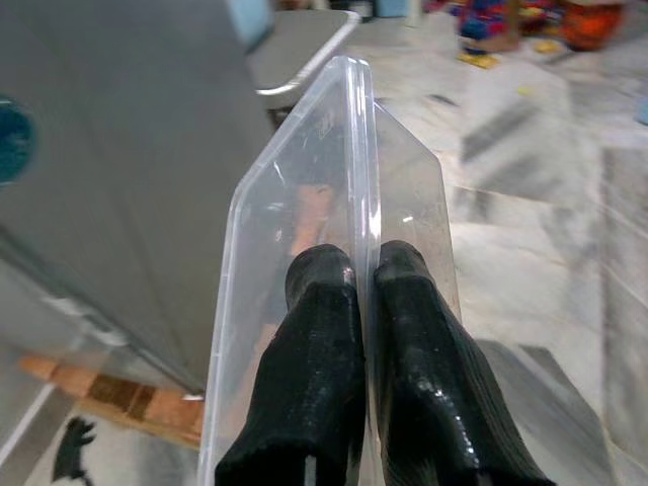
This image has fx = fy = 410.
is pixel <84, 277> nearer to camera compared to pixel <295, 280>
True or false?
false
the depth at pixel <606, 466>?
28.2 inches
What's the depth of pixel <621, 349> in this frame?
32.6 inches
What depth does the camera see pixel <627, 213> at?
39.8 inches
